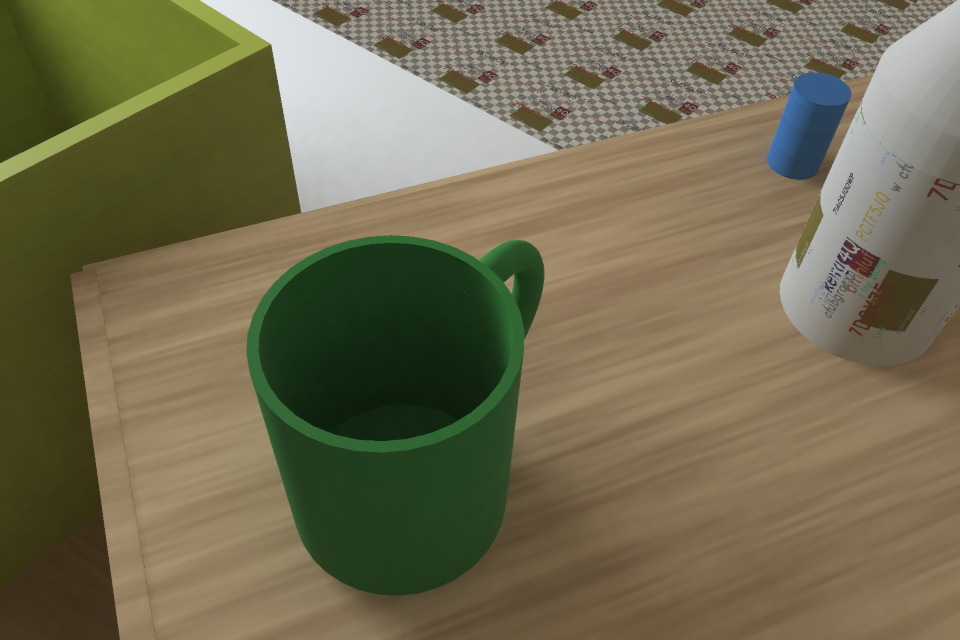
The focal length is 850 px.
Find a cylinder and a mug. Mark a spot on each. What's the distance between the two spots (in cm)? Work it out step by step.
Cylinder: pixel (808, 125), depth ~ 36.7 cm
Mug: pixel (395, 377), depth ~ 28.6 cm
Difference in the image plane ~ 20.0 cm
Depth difference = 36.7 - 28.6 = 8.1 cm
Total distance = sqrt(difference in the image plane**2 + depth difference**2) = sqrt(20.0**2 + 8.1**2) = 21.6 cm
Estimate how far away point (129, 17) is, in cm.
44.8
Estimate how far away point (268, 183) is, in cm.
43.3
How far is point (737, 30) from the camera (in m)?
2.40
